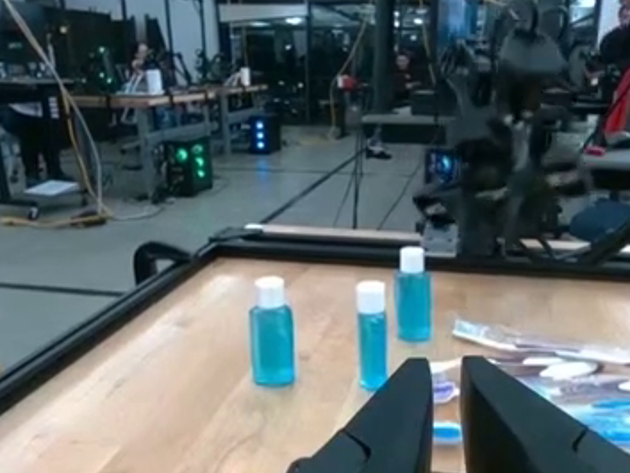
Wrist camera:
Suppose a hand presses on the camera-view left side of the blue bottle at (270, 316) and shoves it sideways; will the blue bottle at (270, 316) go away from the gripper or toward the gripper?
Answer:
toward the gripper
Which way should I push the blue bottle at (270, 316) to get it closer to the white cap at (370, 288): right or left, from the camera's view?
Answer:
right
